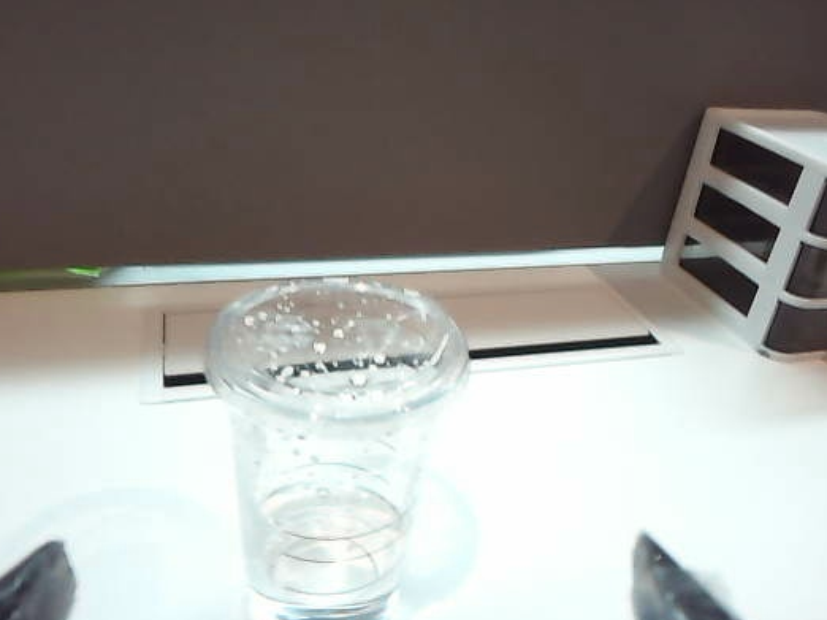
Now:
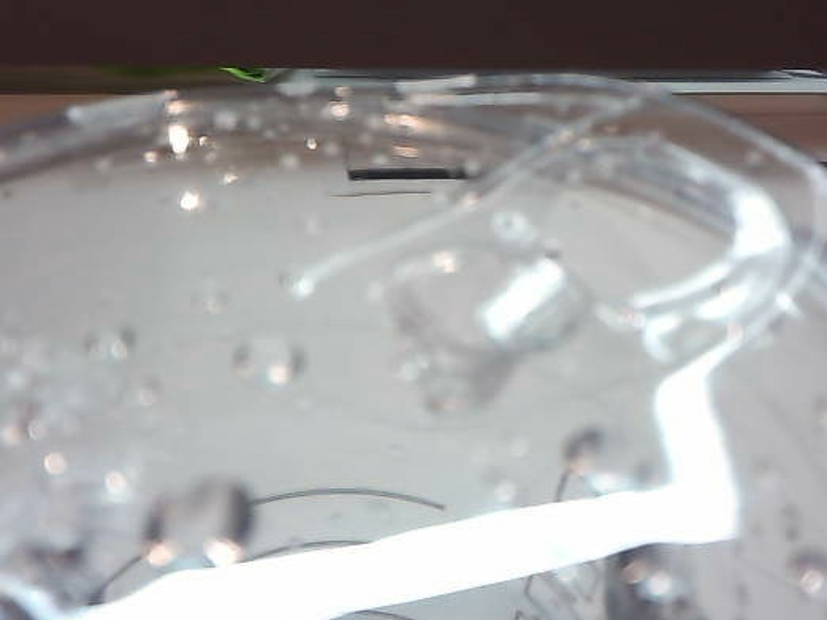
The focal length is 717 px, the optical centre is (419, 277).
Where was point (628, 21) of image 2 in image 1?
[424, 216]
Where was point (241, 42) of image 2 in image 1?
[79, 242]
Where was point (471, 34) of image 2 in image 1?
[291, 229]
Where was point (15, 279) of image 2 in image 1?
out of view
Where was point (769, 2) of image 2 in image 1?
[537, 199]
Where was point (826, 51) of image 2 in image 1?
[589, 232]
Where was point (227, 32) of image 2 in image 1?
[65, 236]
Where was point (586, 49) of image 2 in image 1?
[392, 237]
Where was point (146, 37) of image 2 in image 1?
out of view
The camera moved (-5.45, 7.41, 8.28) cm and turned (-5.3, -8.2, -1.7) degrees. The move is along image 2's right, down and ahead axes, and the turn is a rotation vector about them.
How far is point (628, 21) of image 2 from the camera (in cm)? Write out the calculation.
Match in image 1: (424, 216)
Lens distortion: small
With the camera's turn undone = (424, 216) rotated by (5.3, 8.2, 1.7) degrees = (531, 149)
Parallax in y = 149 - 21 = 128 px
Pixels from centre = 149 - 277 = -128 px
Depth = (focal length * move down - pixels from centre * move ahead) / parallax = (717 * 7.41 - (-128) * 8.28) / 128 = (5312.97 - (-1059.84)) / 128 = 6372.81 / 128 = 49.8 cm
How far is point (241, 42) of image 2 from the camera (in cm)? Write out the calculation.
Match in image 1: (79, 242)
Lens distortion: small
With the camera's turn undone = (79, 242) rotated by (5.3, 8.2, 1.7) degrees = (197, 170)
Parallax in y = 170 - 42 = 128 px
Pixels from centre = 170 - 277 = -107 px
Depth = (focal length * move down - pixels from centre * move ahead) / parallax = (717 * 7.41 - (-107) * 8.28) / 128 = (5312.97 - (-885.96)) / 128 = 6198.93 / 128 = 48.4 cm
